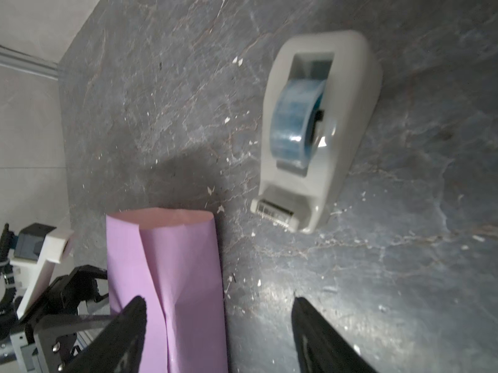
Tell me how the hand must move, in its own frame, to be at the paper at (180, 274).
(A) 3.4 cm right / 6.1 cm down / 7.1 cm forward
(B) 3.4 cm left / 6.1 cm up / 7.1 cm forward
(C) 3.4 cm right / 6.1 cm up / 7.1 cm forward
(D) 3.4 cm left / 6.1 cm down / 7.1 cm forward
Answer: D
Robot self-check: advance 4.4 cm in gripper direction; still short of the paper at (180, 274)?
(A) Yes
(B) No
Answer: A
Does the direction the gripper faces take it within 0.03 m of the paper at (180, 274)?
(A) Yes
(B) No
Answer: B
